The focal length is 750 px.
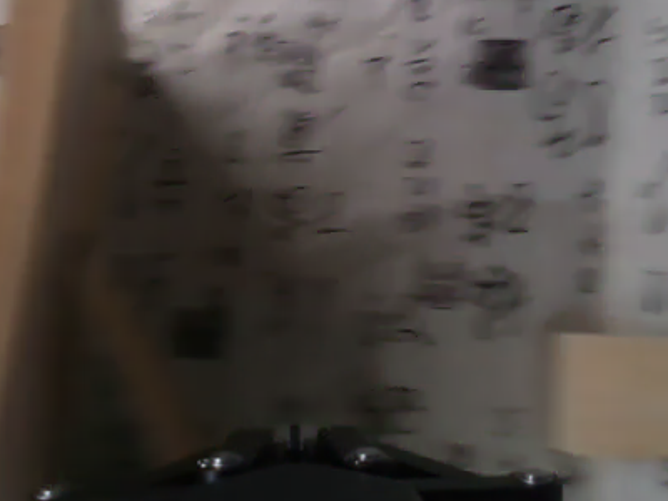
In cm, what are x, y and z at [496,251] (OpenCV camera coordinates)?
(8.6, 0.0, 40.1)

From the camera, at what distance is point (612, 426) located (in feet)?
1.284

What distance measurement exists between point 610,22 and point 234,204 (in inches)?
9.01

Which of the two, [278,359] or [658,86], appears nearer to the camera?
[278,359]

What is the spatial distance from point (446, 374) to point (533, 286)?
6.5cm

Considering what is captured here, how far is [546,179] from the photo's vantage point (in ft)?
1.334

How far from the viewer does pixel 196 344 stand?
15.28 inches

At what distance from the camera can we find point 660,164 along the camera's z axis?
41.2 cm

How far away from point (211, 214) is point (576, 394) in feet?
0.687

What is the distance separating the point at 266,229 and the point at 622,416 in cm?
20.5

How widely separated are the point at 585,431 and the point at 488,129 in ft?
0.537

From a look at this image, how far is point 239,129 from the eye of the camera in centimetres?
40.0

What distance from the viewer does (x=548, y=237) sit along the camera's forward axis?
40.3 centimetres

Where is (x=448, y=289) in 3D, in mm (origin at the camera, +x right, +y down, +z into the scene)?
(60, 20, 398)

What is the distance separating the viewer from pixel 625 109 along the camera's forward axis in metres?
0.414

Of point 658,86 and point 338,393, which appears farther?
point 658,86

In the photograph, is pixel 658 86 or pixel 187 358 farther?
pixel 658 86

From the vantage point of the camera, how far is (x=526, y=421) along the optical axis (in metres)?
0.395

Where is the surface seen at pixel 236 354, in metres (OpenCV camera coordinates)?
(-0.050, 0.054, 0.389)

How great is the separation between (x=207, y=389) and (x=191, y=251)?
2.83 inches

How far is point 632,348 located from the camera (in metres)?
0.395
